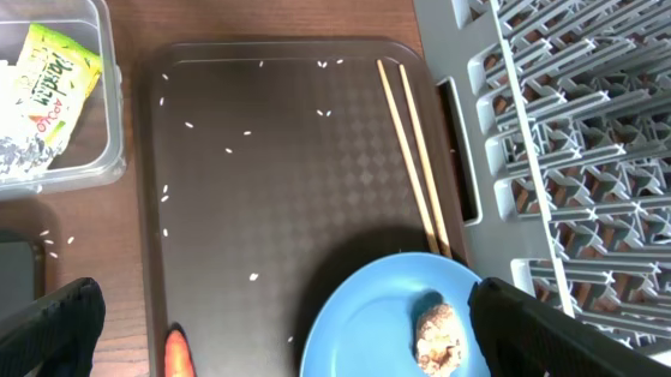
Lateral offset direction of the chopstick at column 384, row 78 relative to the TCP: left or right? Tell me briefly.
I'd say right.
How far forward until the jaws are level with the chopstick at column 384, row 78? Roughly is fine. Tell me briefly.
34 centimetres in the pointing direction.
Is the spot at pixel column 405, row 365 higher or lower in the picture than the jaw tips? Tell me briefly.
The spot at pixel column 405, row 365 is lower in the picture.
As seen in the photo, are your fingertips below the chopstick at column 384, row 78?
Yes.
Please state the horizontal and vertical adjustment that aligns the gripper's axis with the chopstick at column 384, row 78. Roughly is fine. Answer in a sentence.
Move the gripper 10 centimetres to the right and 3 centimetres down.
